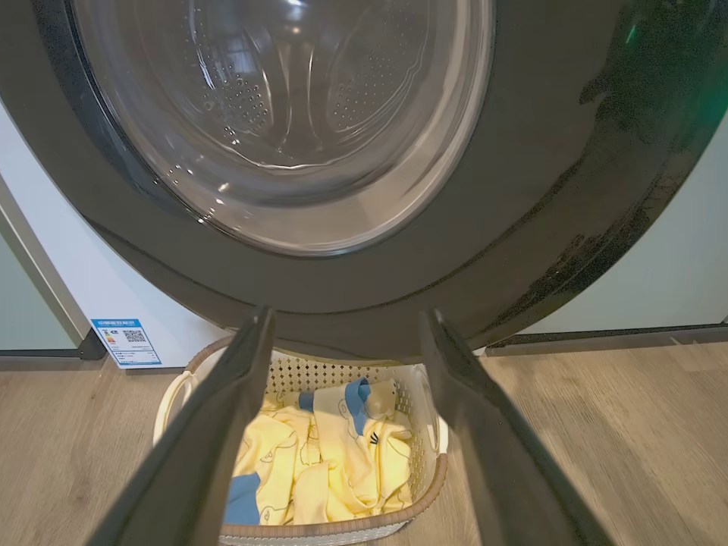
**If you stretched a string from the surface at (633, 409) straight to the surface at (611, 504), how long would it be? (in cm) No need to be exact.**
Approximately 18 centimeters.

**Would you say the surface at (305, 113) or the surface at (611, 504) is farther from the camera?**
The surface at (611, 504) is the more distant one.

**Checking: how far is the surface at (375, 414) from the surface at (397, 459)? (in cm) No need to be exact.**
Estimated: 5 centimeters.

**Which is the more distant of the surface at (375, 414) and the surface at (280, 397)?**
The surface at (280, 397) is farther.

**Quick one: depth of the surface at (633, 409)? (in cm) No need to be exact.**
It's about 61 centimeters away.

